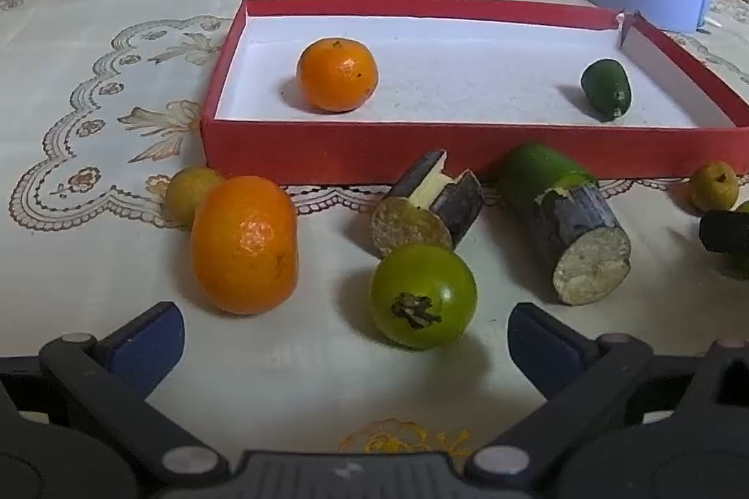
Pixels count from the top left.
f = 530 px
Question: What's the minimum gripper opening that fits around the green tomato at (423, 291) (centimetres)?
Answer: I'd estimate 3.3 cm.

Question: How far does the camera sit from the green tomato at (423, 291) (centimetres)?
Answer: I'd estimate 15.1 cm.

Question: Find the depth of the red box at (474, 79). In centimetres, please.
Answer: It's roughly 33.2 cm from the lens.

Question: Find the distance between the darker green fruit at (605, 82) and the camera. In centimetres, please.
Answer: Estimated at 29.4 cm.

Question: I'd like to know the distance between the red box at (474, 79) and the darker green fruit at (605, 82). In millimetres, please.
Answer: About 84 mm apart.

